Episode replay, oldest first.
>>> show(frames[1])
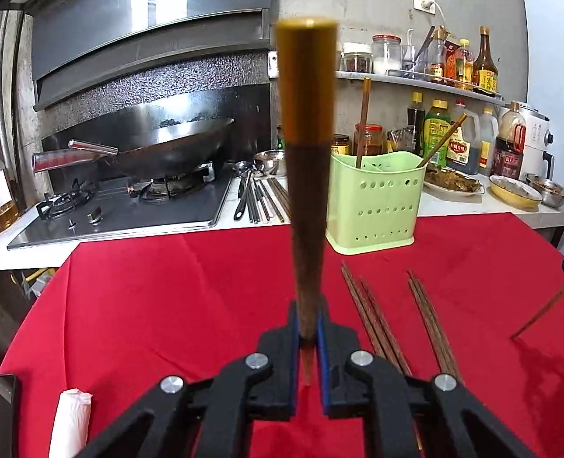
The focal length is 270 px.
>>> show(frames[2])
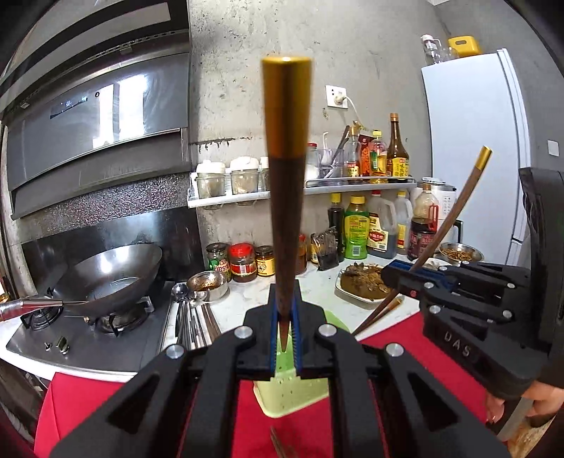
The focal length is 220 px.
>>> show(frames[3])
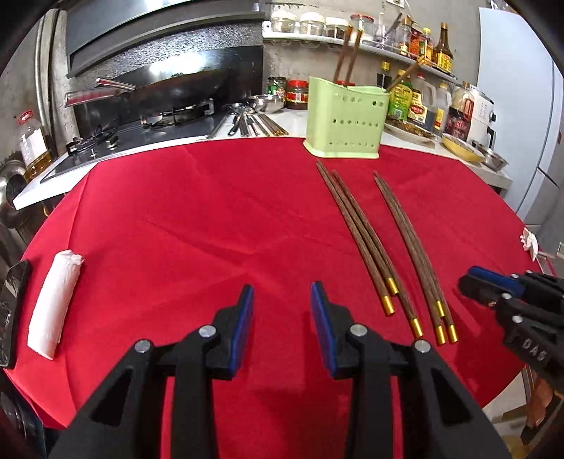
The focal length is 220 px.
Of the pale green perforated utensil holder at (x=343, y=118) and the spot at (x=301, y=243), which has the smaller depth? the spot at (x=301, y=243)
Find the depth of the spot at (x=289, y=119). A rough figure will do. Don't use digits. five hundred seventy-eight millimetres
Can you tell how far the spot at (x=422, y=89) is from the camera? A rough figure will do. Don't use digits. six hundred three millimetres
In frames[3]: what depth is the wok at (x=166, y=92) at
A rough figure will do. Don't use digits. three hundred ninety-one millimetres
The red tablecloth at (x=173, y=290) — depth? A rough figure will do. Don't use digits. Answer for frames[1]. three hundred thirty-six millimetres
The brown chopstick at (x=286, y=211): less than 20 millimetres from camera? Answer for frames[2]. no
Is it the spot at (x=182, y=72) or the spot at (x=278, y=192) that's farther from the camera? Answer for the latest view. the spot at (x=182, y=72)
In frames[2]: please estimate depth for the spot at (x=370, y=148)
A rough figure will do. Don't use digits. six hundred eighty-three millimetres
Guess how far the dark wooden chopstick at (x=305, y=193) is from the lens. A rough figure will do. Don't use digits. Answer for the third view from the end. forty-seven millimetres
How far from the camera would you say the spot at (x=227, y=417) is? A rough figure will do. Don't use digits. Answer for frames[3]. ninety-six millimetres
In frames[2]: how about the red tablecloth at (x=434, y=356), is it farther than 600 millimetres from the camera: no
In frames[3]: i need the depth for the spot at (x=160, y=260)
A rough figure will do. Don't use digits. one hundred eighty millimetres
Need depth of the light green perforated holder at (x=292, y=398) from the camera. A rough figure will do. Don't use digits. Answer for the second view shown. two hundred fifty-three millimetres
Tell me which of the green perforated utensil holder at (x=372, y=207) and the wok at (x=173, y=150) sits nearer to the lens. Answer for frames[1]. the green perforated utensil holder
